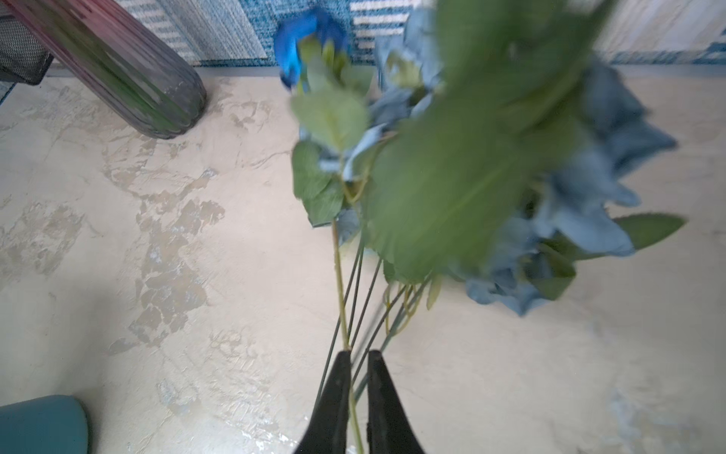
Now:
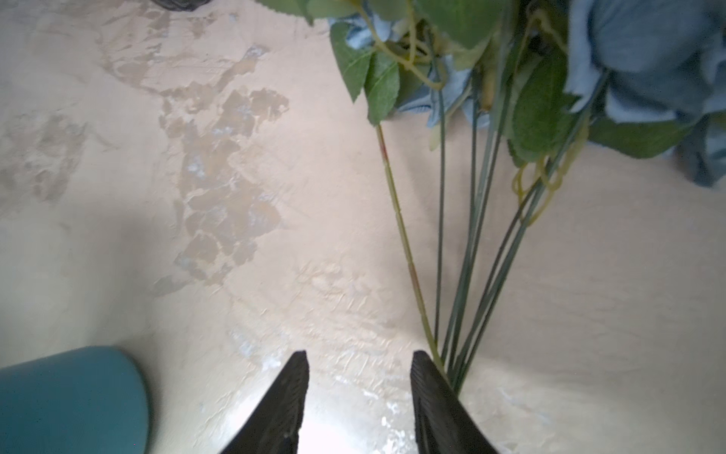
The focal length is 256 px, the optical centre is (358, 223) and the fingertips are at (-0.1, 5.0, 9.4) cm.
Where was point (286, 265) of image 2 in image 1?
[204, 334]
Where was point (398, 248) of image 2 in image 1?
[279, 323]
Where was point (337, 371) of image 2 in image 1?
[227, 416]
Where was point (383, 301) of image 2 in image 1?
[264, 363]
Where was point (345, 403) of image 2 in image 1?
[229, 442]
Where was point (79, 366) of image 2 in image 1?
[40, 411]
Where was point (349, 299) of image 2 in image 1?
[243, 361]
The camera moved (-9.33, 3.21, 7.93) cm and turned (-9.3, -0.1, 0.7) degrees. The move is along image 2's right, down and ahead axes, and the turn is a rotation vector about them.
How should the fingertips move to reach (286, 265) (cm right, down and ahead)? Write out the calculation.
Same point in image 1: (204, 334)
Lens distortion: small
Corrected for the turn = (204, 334) rotated by (9.3, 0.1, -0.7) degrees = (214, 289)
Shift in x = 214 − 286 = -72 px
Pixels from centre = 214 − 358 = -144 px
Depth = (focal length × move right − pixels from centre × move ahead) ÷ shift = (256 × (-9.33) − (-144) × 7.93) ÷ (-72) = (-2388.48 − (-1141.92)) ÷ (-72) = -1246.56 ÷ (-72) = 17.3 cm
Right of the camera ≈ -5.0 cm
Down from the camera ≈ 2.7 cm
From the fingertips = (right, down, depth) − fingertips = (-5.0, 2.7, 17.3) − (-0.1, 5.0, 9.4) = (-4.9, -2.3, 7.9) cm
Between the fingers? no
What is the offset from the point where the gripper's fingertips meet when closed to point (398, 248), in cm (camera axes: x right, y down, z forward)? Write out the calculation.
Same point in image 1: (279, 323)
Lens distortion: small
Corrected for the turn = (279, 323) rotated by (9.3, 0.1, -0.7) degrees = (284, 278)
Shift in x = 284 − 398 = -114 px
Pixels from centre = 284 − 358 = -74 px
Depth = (focal length × move right − pixels from centre × move ahead) ÷ shift = (256 × (-9.33) − (-74) × 7.93) ÷ (-114) = (-2388.48 − (-586.82)) ÷ (-114) = -1801.66 ÷ (-114) = 15.8 cm
Right of the camera ≈ 2.4 cm
Down from the camera ≈ 1.4 cm
From the fingertips = (right, down, depth) − fingertips = (2.4, 1.4, 15.8) − (-0.1, 5.0, 9.4) = (2.5, -3.6, 6.4) cm
Between the fingers? no
